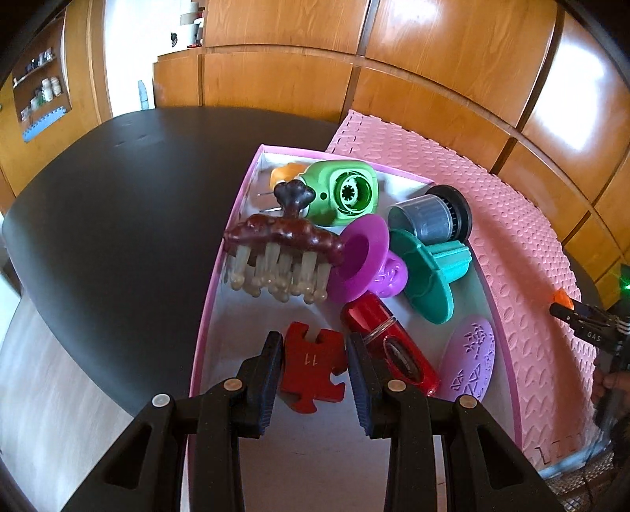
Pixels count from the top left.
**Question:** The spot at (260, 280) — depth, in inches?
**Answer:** Depth: 4.2 inches.

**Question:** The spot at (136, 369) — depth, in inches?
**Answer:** Depth: 5.3 inches.

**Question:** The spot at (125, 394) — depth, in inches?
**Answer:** Depth: 4.9 inches.

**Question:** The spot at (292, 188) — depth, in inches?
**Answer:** Depth: 5.1 inches.

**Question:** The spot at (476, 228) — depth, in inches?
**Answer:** Depth: 10.2 inches.

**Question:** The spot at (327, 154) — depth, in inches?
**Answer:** Depth: 8.3 inches.

